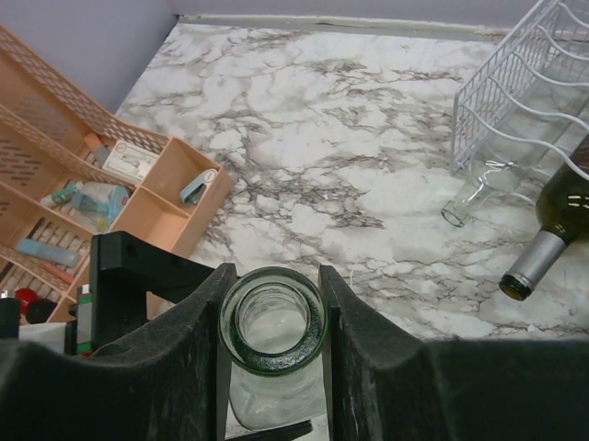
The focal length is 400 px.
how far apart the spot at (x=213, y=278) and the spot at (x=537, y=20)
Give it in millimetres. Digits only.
448

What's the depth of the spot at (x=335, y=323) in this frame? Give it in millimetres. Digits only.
99

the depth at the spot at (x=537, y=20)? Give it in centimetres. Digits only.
40.2

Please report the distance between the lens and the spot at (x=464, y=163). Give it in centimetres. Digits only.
49.7

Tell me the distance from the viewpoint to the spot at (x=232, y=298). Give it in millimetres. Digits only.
115

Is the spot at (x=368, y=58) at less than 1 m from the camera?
Yep

